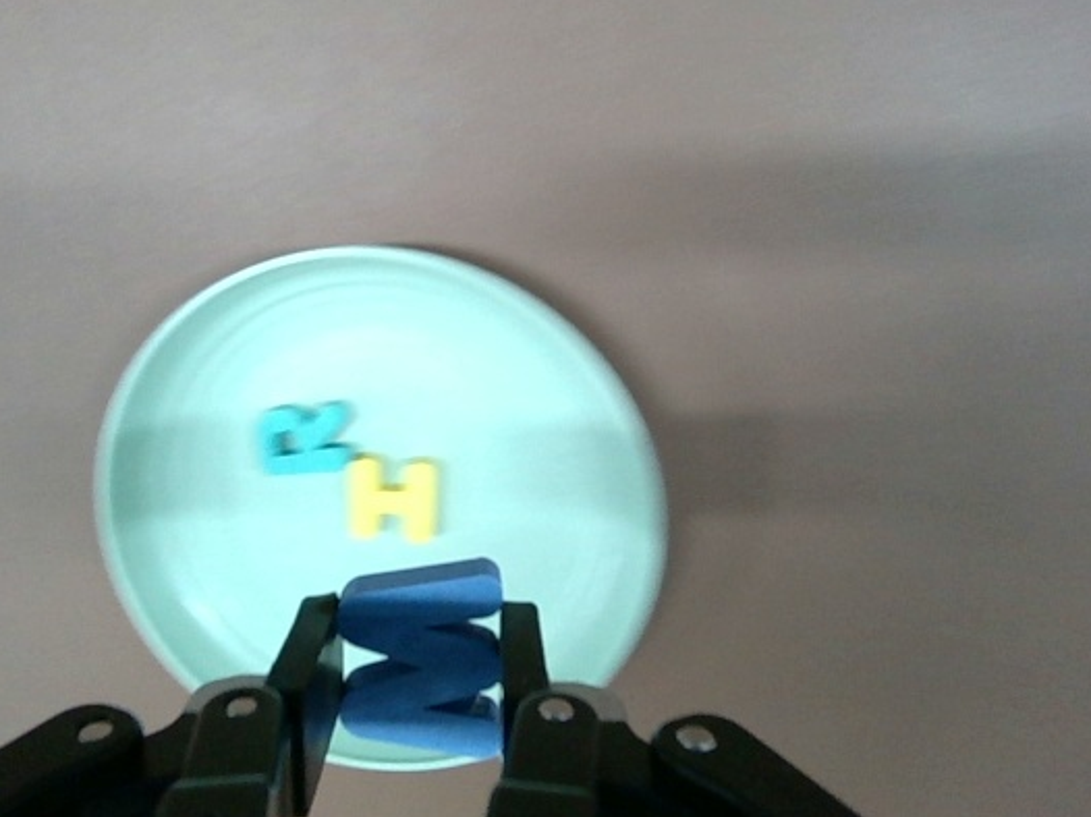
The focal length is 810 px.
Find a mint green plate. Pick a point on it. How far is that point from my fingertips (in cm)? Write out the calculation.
Where the fingertips would meet: at (418, 669), depth ≈ 16.4 cm
Mint green plate: at (455, 368), depth ≈ 28.5 cm
Forward = object depth - fingertip depth = 28.5 - 16.4 = 12.1 cm
Right of the fingertips ≈ 0.5 cm
Down from the fingertips ≈ -6.1 cm
Distance = sqrt(forward^2 + right^2 + down^2) = sqrt(12.1^2 + 0.5^2 + (-6.1)^2) = 13.6 cm
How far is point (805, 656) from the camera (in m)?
0.304
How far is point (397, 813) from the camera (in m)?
0.344
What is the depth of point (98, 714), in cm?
11.7
